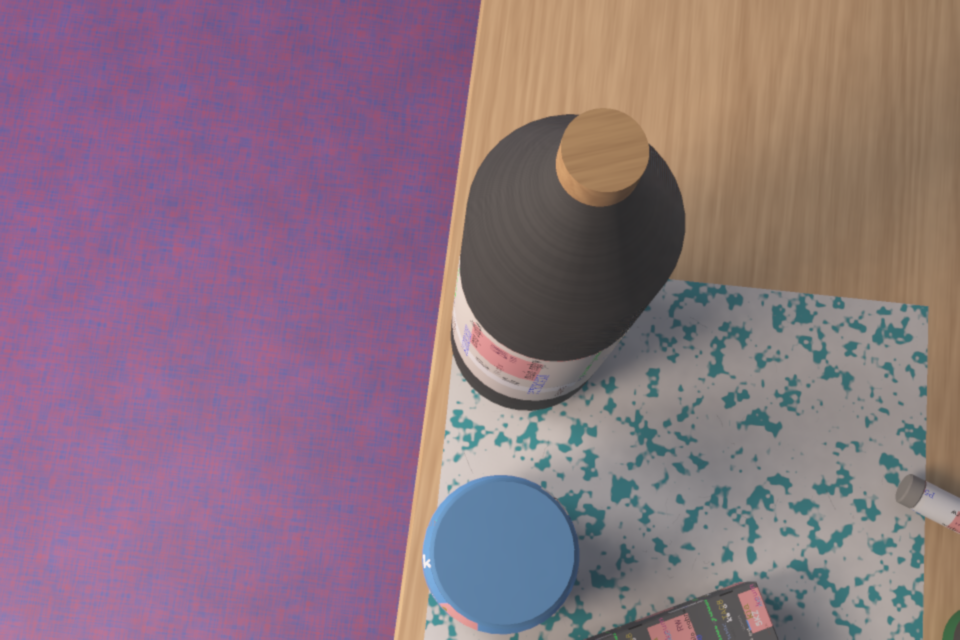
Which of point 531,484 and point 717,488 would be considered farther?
point 717,488

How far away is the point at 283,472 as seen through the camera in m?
1.32

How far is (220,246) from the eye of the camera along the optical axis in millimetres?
1367

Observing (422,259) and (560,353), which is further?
(422,259)

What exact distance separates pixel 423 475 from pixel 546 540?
0.414 feet

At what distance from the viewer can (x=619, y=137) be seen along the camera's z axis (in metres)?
0.43

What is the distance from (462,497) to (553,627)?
133 millimetres

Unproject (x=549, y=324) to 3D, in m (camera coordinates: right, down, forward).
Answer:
(0.027, 0.002, 0.496)

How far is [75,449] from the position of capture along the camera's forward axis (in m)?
1.31

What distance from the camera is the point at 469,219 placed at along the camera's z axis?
19.54 inches

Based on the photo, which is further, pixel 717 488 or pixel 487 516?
pixel 717 488

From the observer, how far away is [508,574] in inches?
23.48

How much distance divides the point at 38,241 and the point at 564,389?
2.889 feet

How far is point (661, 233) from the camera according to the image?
0.48 m

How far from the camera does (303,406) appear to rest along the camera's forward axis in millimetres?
1334

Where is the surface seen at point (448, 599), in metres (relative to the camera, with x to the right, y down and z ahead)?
(-0.015, 0.132, 0.593)

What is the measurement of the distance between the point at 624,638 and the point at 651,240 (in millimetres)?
270
